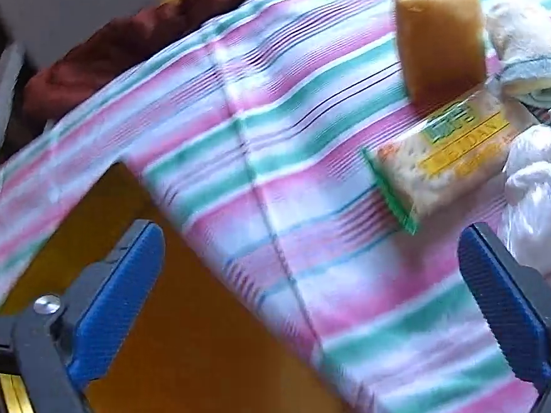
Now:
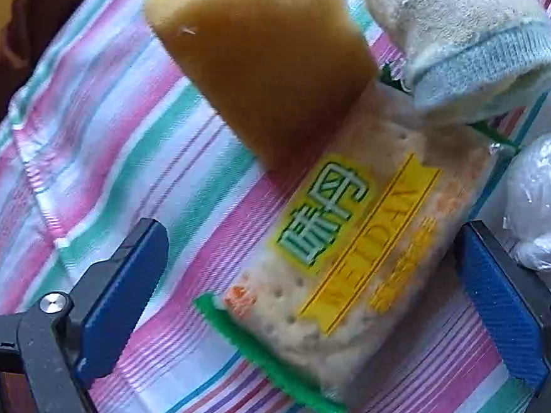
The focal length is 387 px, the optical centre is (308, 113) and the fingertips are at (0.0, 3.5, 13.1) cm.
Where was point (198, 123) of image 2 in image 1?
[375, 69]
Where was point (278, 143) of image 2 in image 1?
[423, 88]
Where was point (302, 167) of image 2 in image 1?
[435, 104]
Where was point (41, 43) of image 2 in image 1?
out of view
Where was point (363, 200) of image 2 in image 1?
[469, 122]
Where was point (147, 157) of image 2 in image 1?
[332, 79]
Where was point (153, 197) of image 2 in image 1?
[331, 101]
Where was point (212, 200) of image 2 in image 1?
[373, 109]
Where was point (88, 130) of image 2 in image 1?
[285, 55]
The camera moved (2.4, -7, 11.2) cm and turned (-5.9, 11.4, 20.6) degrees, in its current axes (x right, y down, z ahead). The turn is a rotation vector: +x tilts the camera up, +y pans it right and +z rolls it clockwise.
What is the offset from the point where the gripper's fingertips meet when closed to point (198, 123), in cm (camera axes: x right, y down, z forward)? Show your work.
In image 1: (375, 69)
Lens distortion: small
With the camera's turn undone = (375, 69) rotated by (5.9, -11.4, -20.6) degrees = (272, 22)
Parallax in y = 22 - 123 = -101 px
Pixels from centre = 22 - 113 = -91 px
Depth = (focal length · move down - pixels from centre · move ahead) / parallax = (387 · (-7) - (-91) · 11.2) / (-101) = (-2709 - (-1019.2)) / (-101) = -1689.8 / (-101) = 16.7 cm
Right of the camera ≈ -4.9 cm
Down from the camera ≈ 0.4 cm
Offset = (right, down, depth) - fingertips = (-4.9, 0.4, 16.7) - (0.0, 3.5, 13.1) = (-4.9, -3.1, 3.6) cm
Between the fingers? no
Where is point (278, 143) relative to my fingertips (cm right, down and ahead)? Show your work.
In image 1: (423, 88)
Lens distortion: small
With the camera's turn undone = (423, 88) rotated by (5.9, -11.4, -20.6) degrees = (323, 25)
Parallax in y = 25 - 143 = -118 px
Pixels from centre = 25 - 113 = -88 px
Depth = (focal length · move down - pixels from centre · move ahead) / parallax = (387 · (-7) - (-88) · 11.2) / (-118) = (-2709 - (-985.6)) / (-118) = -1723.4 / (-118) = 14.6 cm
Right of the camera = (x - centre x) · depth / focal length = (278 - 308) · 14.6 / 387 = -1.1 cm
Down from the camera = (y - centre y) · depth / focal length = (143 - 113) · 14.6 / 387 = 1.1 cm
Offset = (right, down, depth) - fingertips = (-1.1, 1.1, 14.6) - (0.0, 3.5, 13.1) = (-1.1, -2.4, 1.5) cm
Between the fingers? no
